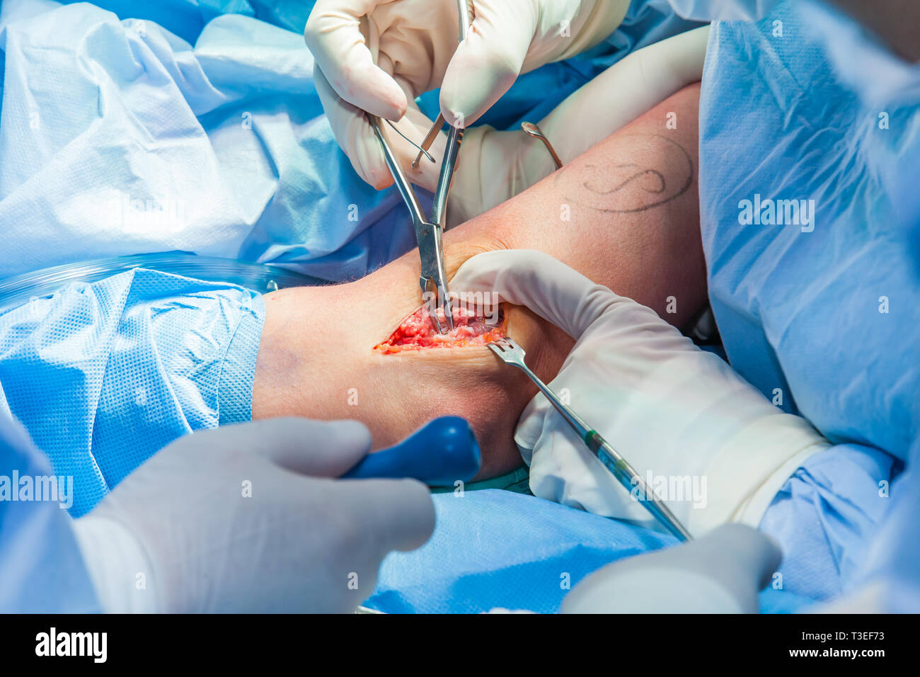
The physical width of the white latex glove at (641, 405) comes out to one hundred nineteen millimetres.
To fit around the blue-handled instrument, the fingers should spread twenty-five millimetres.
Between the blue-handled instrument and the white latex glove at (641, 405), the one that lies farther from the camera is the white latex glove.
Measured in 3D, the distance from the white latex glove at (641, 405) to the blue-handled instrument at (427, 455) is one hundred eighty-five millimetres.
